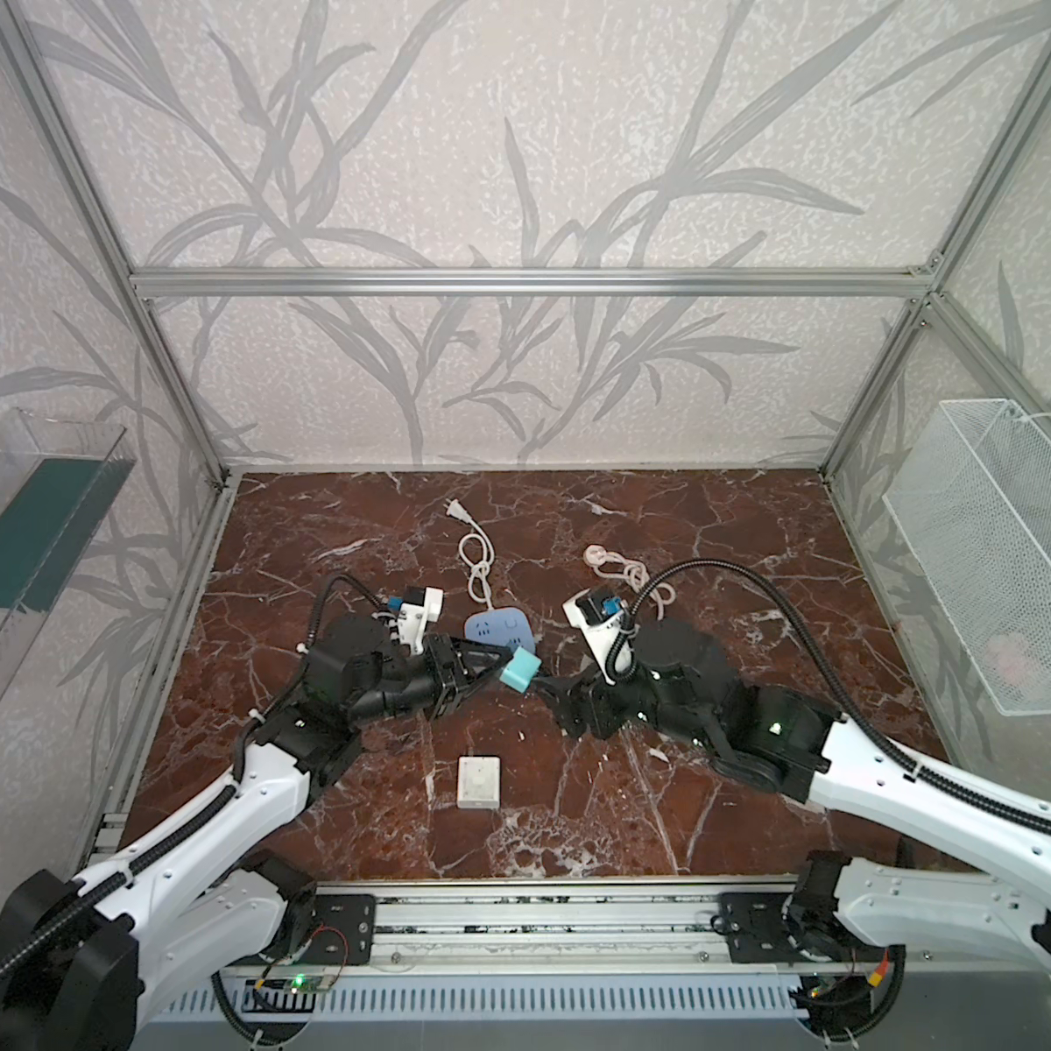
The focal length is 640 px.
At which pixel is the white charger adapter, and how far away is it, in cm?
(479, 787), 83.5 cm
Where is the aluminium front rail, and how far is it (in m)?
(708, 923), 0.737 m
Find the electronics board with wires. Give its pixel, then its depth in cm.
(296, 983), 72.1 cm
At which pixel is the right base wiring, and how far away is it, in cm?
(841, 1006), 72.8 cm
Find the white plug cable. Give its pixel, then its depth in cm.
(476, 551), 111.5 cm
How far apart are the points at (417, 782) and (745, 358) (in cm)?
85.9
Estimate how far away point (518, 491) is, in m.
1.213
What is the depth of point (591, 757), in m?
0.892
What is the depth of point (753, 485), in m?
1.229
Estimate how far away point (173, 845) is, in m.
0.473
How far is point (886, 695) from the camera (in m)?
0.948
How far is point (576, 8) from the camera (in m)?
0.739
